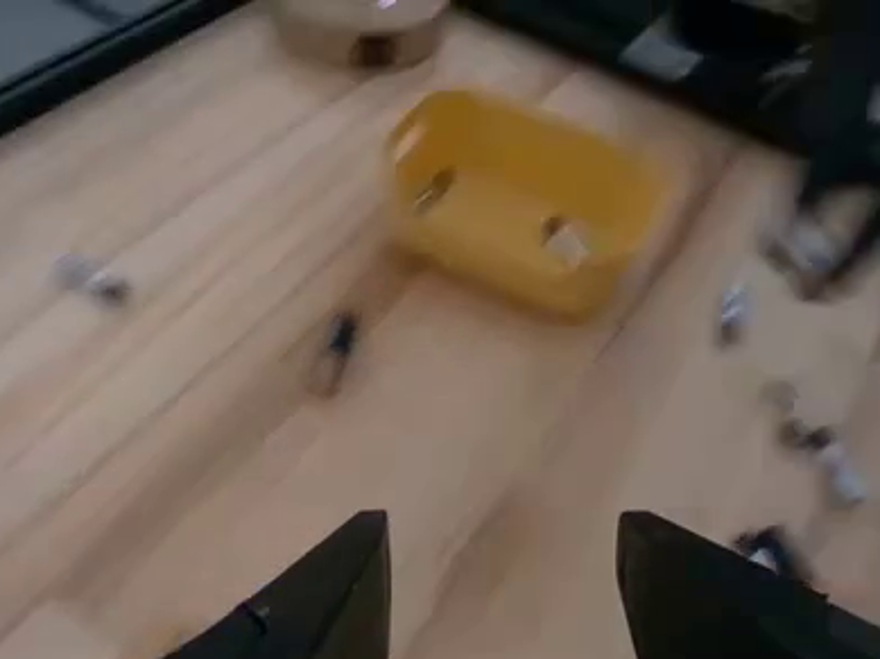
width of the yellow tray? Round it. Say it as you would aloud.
Six inches
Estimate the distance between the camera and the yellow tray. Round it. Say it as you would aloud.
Nineteen inches
